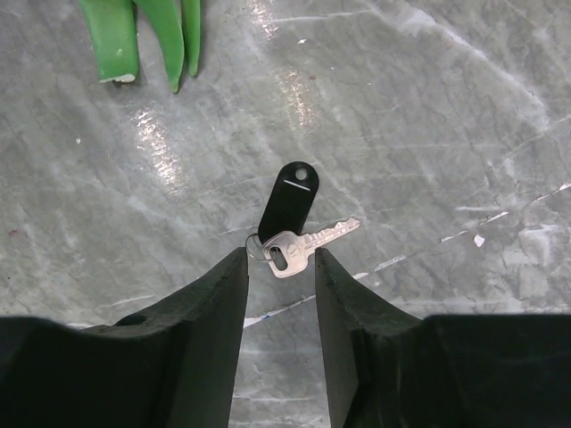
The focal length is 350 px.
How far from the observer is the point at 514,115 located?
0.608 feet

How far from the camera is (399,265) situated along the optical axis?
0.632ft

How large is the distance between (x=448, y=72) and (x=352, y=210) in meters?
0.087

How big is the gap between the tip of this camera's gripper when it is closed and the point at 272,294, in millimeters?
50

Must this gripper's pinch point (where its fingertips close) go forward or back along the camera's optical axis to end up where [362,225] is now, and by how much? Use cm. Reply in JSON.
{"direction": "forward", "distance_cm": 3.9}

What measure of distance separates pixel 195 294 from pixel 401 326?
53 mm

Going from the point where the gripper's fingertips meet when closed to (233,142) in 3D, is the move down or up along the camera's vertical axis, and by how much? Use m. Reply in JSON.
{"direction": "up", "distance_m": 0.054}

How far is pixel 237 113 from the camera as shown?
0.178 m

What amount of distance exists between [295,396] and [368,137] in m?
0.150

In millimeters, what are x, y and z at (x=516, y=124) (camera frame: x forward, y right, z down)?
(186, 120, -47)

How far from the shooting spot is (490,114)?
0.184 meters

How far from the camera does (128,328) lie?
66mm

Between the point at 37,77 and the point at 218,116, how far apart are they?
0.294 ft

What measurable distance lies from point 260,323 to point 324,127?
0.111 meters

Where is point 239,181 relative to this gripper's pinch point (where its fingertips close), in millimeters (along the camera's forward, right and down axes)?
(33, -22, -34)

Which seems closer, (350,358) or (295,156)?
(350,358)

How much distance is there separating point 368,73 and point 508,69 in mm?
75

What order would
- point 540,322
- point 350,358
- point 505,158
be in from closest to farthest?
point 540,322 → point 350,358 → point 505,158

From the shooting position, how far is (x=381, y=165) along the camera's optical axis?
7.28 inches

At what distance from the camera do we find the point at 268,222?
0.183 m

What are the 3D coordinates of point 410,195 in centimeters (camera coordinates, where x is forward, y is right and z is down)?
(18.8, 6.4, -0.9)

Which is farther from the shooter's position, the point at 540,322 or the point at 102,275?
the point at 102,275

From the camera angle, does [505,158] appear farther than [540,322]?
Yes

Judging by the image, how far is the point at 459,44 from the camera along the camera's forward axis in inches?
7.04

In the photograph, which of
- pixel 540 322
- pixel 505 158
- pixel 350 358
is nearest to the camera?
pixel 540 322

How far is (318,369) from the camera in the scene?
198mm

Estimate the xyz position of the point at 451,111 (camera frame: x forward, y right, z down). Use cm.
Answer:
(18.3, 8.4, -5.3)
